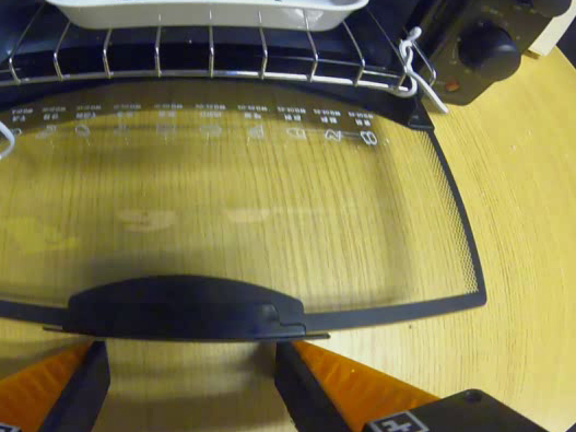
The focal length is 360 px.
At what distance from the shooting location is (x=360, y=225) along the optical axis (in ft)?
0.615

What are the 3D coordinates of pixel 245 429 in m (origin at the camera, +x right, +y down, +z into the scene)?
(-0.012, 0.114, 0.140)

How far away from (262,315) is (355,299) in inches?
2.77

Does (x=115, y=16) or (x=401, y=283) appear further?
(x=401, y=283)

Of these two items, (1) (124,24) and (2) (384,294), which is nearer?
(1) (124,24)

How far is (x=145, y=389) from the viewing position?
13.6 centimetres

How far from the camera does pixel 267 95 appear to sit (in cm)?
20.5

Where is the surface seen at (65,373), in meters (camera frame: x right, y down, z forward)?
(-0.076, 0.068, 0.099)

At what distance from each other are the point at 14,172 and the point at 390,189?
8.35 inches

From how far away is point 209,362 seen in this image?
0.148 meters

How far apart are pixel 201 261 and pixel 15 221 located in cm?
10.0

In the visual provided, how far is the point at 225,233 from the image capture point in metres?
0.169

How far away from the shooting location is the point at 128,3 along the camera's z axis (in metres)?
0.105

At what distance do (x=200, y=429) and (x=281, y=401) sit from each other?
0.040 metres

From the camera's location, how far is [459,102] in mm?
225

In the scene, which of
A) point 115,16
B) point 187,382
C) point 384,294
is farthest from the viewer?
point 384,294

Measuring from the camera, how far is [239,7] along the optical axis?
0.120 metres

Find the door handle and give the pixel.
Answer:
(184, 307)
